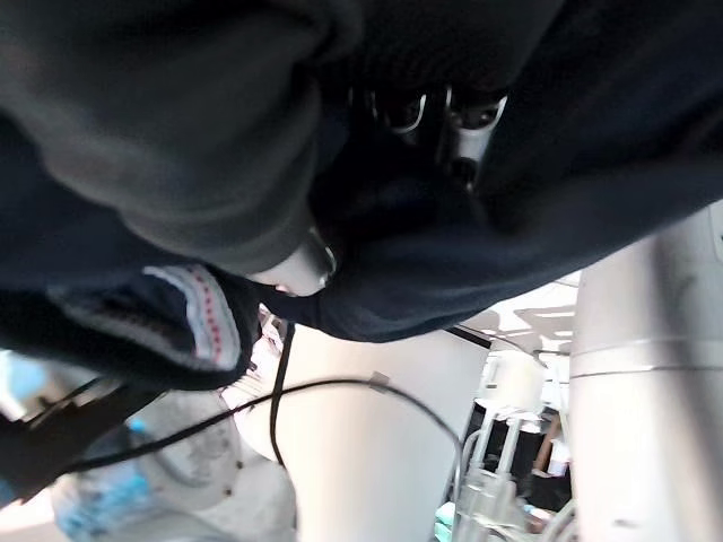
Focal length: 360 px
Q: Does the surface at (198,225) fall at a range of less than 3 centimetres from the camera? Yes or no?
A: No
Q: How much larger is the depth of the surface at (88,379) than that of the surface at (646,151)?
A: Approx. 9.2 centimetres
Q: Determine the distance from the surface at (51,183) to the surface at (88,379).
A: Approx. 13.5 centimetres
